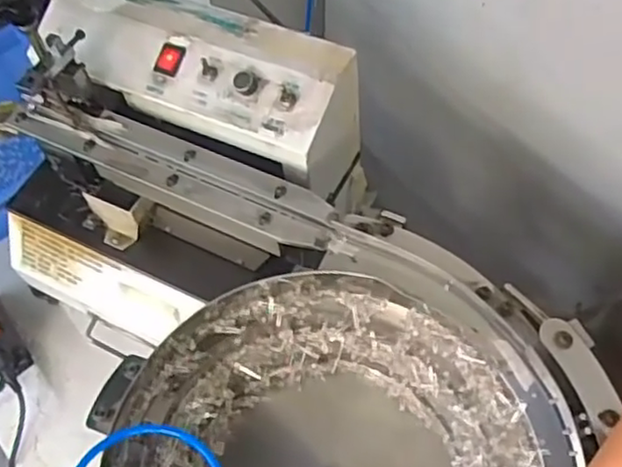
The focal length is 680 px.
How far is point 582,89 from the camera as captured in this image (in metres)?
0.783

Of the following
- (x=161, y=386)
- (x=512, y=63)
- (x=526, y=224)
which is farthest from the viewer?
(x=526, y=224)

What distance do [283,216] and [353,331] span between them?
12.1cm

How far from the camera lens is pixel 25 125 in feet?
2.225

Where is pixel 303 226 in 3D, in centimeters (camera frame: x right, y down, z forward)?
(-0.6, -0.6, 61.2)

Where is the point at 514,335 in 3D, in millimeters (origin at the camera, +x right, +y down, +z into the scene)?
(169, 85, 565)

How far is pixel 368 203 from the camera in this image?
911 mm

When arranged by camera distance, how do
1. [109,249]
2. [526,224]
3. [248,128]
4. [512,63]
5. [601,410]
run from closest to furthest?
[601,410] < [248,128] < [109,249] < [512,63] < [526,224]

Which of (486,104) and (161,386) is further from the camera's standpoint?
(486,104)

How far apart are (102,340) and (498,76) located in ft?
1.902

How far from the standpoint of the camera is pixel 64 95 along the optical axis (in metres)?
0.670

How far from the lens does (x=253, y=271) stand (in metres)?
0.717

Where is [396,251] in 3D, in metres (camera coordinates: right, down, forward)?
(0.075, 0.016, 0.603)

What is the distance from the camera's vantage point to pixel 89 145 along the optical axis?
26.02 inches

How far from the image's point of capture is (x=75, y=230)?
0.760 m

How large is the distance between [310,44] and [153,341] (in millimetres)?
380

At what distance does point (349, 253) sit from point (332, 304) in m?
0.047

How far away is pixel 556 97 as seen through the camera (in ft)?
2.660

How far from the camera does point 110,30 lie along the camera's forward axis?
2.289 ft

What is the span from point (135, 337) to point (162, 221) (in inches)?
6.64

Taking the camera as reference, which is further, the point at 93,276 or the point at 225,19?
the point at 93,276

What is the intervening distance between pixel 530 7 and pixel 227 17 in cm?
34.6

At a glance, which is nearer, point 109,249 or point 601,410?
point 601,410
